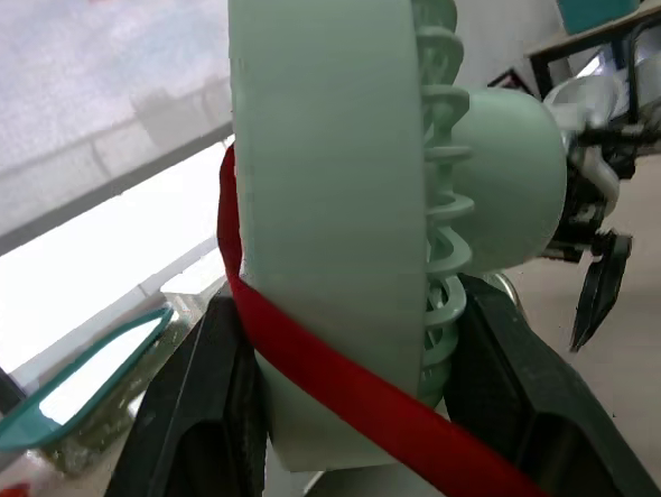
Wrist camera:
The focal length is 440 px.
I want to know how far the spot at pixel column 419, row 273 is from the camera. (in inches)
I'd say 2.5 in.
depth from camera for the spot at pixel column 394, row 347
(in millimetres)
Somewhere near 65 mm.
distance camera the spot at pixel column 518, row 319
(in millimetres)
71 mm from the camera.
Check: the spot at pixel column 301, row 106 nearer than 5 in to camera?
yes
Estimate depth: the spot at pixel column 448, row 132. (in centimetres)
It's 7.2 cm away.
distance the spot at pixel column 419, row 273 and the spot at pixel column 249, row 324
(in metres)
That's roughly 0.026 m.
